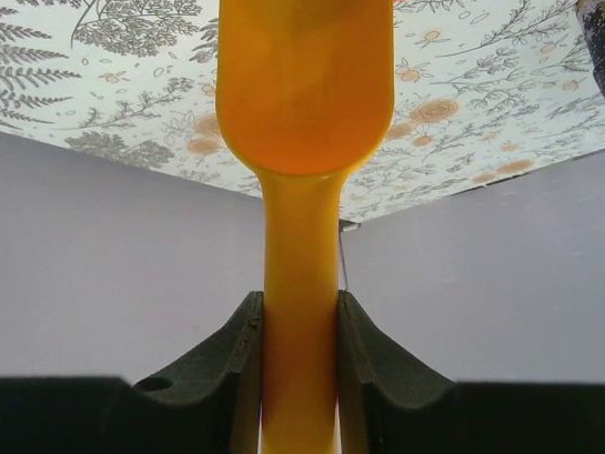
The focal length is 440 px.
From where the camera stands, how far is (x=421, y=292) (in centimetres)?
65.1

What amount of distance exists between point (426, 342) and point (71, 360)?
1.520ft

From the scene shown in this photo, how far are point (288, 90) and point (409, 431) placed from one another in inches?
3.38

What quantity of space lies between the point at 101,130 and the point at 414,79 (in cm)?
24.9

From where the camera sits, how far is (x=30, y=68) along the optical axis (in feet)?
0.895

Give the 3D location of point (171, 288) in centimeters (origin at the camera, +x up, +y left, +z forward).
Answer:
(-6.6, 14.2, 47.5)

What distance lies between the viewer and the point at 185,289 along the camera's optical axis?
1.604ft

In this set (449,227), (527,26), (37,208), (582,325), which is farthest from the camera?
(449,227)

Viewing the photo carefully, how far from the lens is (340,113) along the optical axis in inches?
4.45

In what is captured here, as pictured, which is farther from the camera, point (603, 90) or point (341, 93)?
point (603, 90)

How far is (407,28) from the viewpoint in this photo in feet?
0.874

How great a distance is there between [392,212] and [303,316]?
1.833 ft

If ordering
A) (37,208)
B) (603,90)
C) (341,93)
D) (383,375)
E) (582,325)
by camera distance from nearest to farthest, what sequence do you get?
(383,375), (341,93), (603,90), (37,208), (582,325)

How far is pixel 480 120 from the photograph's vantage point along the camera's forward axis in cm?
39.3

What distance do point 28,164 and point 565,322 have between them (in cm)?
60.7

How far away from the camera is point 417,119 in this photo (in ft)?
1.249

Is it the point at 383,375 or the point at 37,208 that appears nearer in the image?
the point at 383,375

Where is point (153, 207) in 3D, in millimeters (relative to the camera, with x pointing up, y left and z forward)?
(22, 162, 476)

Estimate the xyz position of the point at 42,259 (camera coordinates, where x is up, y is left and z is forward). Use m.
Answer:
(-0.028, 0.228, 0.383)

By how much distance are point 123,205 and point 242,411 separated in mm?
412

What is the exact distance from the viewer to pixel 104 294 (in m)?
0.418

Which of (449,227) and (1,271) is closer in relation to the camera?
(1,271)

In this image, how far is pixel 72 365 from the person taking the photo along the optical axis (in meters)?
0.384
